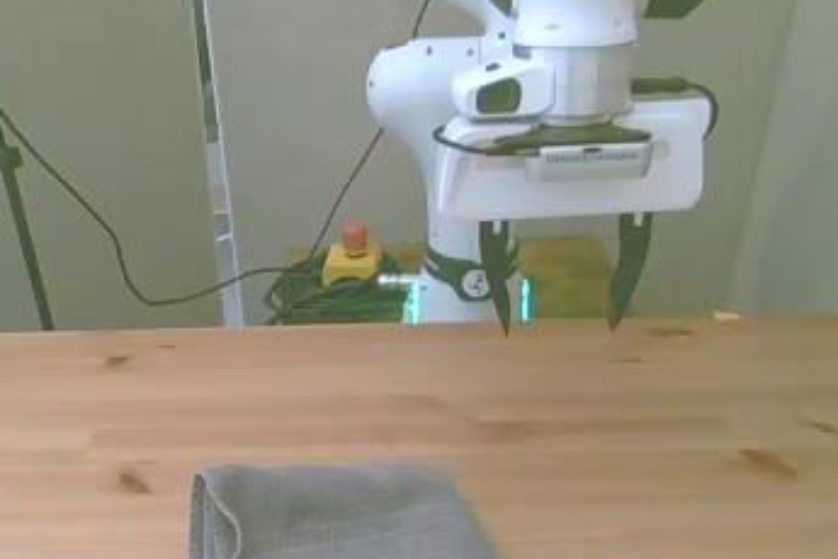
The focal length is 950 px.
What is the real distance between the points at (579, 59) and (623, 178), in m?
0.103
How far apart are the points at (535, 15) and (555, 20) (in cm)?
1.6
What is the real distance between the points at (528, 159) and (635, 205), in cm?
8.9
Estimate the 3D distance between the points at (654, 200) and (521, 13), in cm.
16.9
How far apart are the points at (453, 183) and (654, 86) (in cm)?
15.8
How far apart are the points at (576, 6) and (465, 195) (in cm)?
14.9
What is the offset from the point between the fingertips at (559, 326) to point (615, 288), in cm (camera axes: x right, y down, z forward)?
3.7, -2.9, -2.7
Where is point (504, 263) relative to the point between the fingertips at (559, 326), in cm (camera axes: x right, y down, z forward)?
-5.2, -4.7, -3.6
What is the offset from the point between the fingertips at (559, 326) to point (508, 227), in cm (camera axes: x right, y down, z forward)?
-5.1, -7.3, -4.9
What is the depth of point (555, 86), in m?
0.654
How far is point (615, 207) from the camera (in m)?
0.715
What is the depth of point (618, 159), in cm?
70.1
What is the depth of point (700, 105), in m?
0.694
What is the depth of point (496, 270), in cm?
74.6
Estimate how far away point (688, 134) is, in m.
0.689
